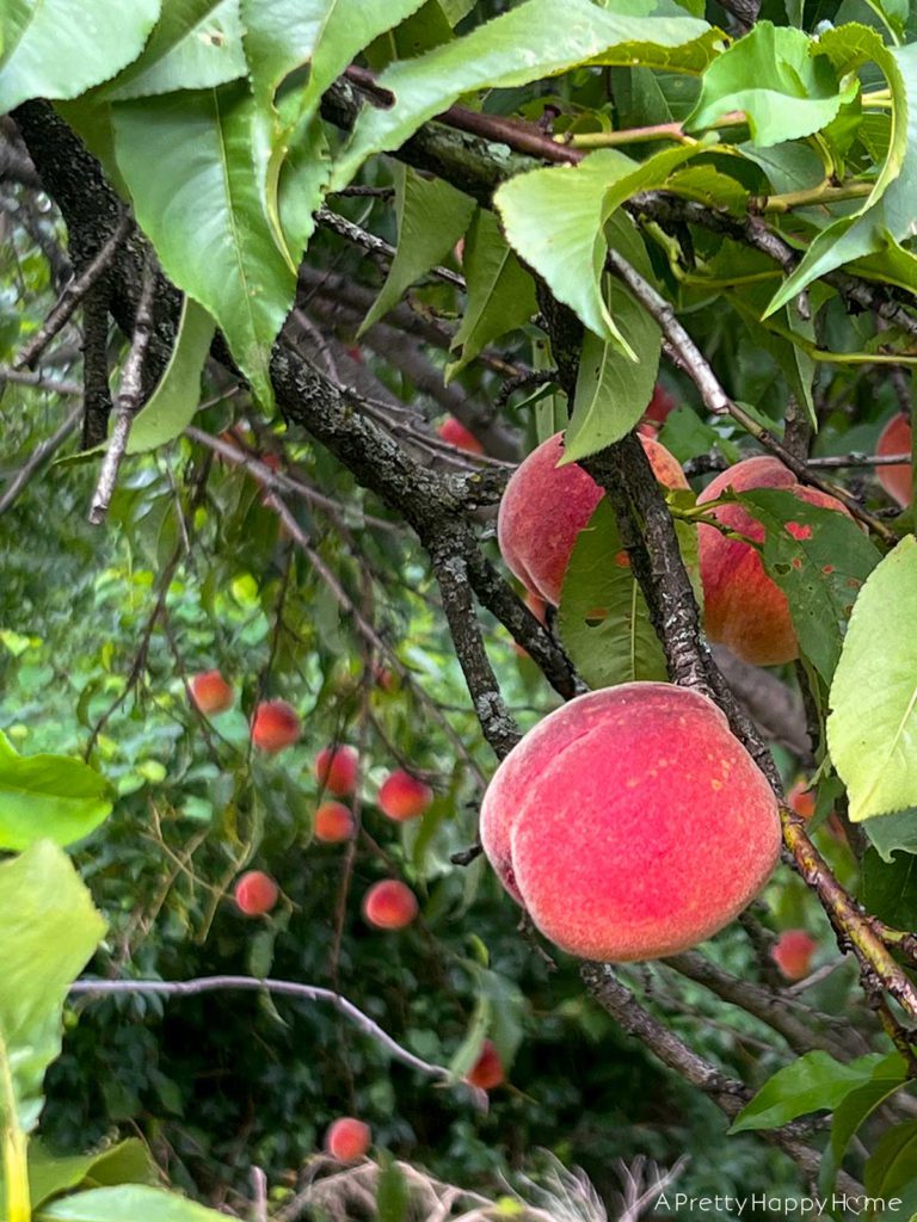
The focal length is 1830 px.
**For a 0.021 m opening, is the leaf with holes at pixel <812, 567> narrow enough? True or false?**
false

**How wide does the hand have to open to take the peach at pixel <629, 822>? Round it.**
0.07 m

